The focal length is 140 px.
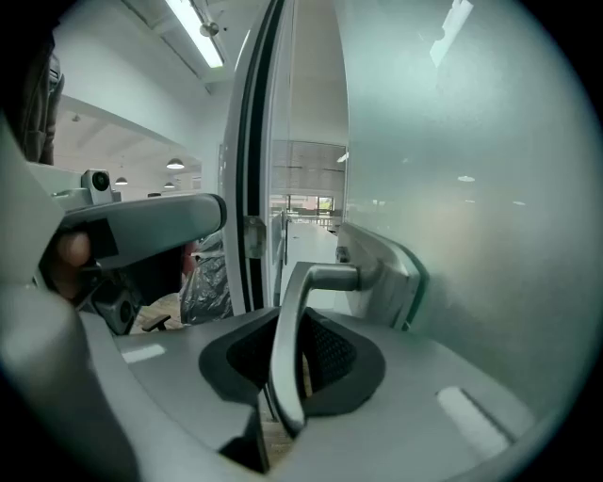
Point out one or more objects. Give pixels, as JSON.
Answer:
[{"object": "lever", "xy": [292, 329]}, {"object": "lock plate", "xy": [382, 273]}]

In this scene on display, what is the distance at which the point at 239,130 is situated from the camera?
0.185 m

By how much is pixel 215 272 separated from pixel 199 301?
285 millimetres

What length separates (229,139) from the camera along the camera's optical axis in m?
0.183

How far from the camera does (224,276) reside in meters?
1.060

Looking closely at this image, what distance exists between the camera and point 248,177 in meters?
0.217

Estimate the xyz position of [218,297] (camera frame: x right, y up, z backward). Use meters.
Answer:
(-0.670, -0.458, -1.001)

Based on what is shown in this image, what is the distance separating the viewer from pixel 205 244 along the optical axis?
109.7cm

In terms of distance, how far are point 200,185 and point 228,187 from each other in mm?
3343

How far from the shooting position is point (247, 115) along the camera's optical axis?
182 millimetres

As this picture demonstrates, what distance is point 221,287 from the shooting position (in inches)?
40.51

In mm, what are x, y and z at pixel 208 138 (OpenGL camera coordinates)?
(-1926, 2113, -2261)

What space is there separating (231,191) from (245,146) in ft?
0.259

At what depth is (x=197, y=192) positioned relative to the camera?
2.619 meters
